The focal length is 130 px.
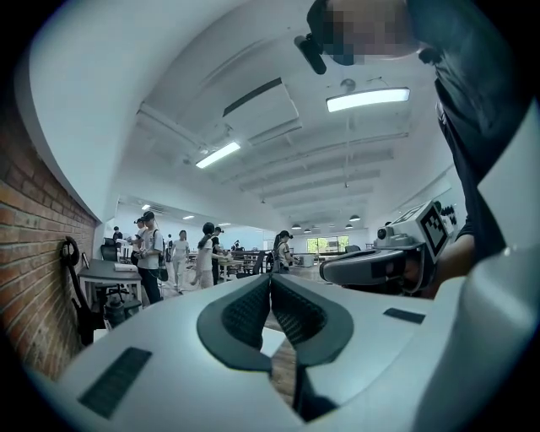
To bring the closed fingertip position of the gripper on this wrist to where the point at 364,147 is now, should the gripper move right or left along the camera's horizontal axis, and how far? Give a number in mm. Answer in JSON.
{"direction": "right", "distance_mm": 2544}

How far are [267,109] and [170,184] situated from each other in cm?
298.9

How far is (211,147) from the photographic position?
188.0 centimetres

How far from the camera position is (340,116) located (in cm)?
190.8

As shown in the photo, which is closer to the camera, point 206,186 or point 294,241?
point 206,186

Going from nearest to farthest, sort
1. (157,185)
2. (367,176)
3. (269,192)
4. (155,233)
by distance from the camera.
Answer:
(155,233) < (157,185) < (367,176) < (269,192)

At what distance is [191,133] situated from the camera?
1.54m

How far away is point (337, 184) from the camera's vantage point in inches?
174.73

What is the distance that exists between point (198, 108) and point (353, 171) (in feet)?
14.87

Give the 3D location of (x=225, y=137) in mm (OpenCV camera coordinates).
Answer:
(-691, -1223, 1839)

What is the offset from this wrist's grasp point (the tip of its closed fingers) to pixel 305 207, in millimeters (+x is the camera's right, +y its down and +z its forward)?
(1653, -310, 5600)

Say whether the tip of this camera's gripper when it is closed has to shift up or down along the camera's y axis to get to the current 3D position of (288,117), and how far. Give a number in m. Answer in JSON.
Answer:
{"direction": "up", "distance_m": 1.317}

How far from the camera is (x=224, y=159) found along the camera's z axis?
10.327ft

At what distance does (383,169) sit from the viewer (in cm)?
335.2

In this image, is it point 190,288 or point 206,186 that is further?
point 206,186

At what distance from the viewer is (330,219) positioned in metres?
5.42

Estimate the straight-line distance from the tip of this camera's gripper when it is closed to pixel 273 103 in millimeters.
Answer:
1775

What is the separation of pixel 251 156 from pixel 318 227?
4208 mm

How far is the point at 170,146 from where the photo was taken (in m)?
2.16

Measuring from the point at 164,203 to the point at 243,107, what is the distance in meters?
2.92

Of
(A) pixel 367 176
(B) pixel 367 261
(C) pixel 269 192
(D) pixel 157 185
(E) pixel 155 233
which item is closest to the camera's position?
(B) pixel 367 261

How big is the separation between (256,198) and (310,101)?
4.55 metres

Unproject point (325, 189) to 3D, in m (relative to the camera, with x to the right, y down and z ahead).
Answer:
(2.251, -0.963, 4.802)

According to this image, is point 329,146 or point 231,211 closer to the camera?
point 329,146

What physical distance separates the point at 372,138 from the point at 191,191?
15.860 ft

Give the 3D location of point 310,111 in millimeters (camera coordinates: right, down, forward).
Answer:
(761, -1834, 1886)

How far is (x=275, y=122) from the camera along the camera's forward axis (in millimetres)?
1536
